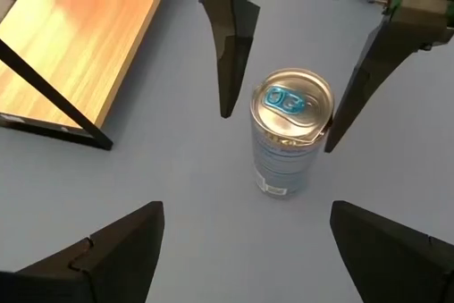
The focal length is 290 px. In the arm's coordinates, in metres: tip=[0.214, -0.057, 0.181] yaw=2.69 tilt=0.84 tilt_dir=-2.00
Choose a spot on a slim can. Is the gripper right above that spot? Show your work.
Slim can: at (292, 97)
Where the gripper would land: (236, 273)
Error right in the image ≈ 0.031 m
Error up in the image ≈ 0.080 m
Image right, in the arm's axes = (cos(yaw), sin(yaw)) = (cos(2.69), sin(2.69)) = (-0.900, 0.436)
Image up, in the arm's axes = (-sin(yaw), cos(yaw)) = (-0.436, -0.900)
Move = error right × image right + error up × image up = 0.031 × (-0.900, 0.436) + 0.080 × (-0.436, -0.900) = (-0.063, -0.058) m
New position = tip + move = (0.214, -0.057) + (-0.063, -0.058) = (0.151, -0.115) m
Distance to move = √((-0.063)² + (-0.058)²) = 0.086 m
Lined up (within 0.02 m)? 0.086 ≥ 0.02, so no
